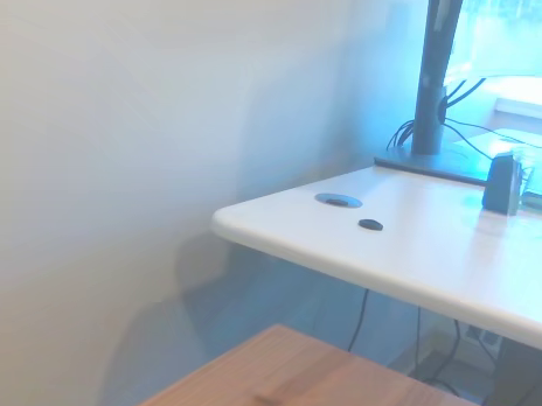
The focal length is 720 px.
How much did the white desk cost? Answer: I can't tell the desk's price from what I see.
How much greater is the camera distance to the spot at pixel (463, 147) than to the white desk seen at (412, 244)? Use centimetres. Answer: 60.0 cm.
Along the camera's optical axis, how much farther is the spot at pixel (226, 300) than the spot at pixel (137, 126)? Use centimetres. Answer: 26.9 cm.
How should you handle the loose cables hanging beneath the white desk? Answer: I should move around them slowly and avoid snagging or pulling them, since they may be plugged in.
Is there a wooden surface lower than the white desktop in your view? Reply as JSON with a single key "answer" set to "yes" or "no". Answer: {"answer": "yes"}
